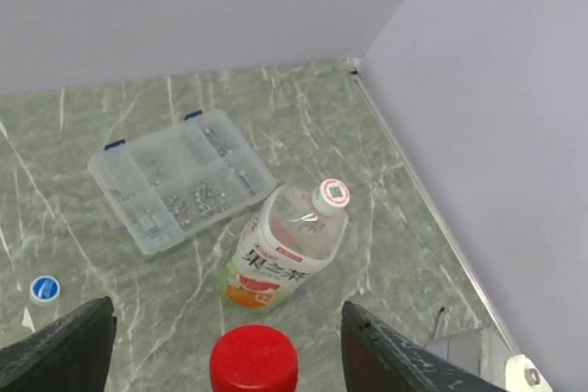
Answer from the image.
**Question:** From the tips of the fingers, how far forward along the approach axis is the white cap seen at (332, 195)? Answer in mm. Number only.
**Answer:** 241

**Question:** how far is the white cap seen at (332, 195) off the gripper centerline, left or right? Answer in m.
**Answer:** right: 0.077

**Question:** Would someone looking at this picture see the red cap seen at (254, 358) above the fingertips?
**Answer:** No

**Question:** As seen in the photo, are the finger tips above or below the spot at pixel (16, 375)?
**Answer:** Above

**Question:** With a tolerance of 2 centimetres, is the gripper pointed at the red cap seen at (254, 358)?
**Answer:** No

